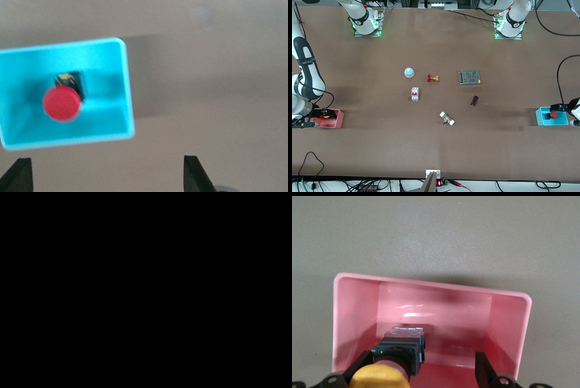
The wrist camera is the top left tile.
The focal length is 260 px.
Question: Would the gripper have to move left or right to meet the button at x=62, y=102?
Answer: I'd say left.

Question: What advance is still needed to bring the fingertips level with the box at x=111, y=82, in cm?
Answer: Still 17.8 centimeters.

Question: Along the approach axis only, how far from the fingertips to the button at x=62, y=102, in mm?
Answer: Close to 101 millimeters.

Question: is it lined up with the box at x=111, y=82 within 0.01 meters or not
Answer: No.

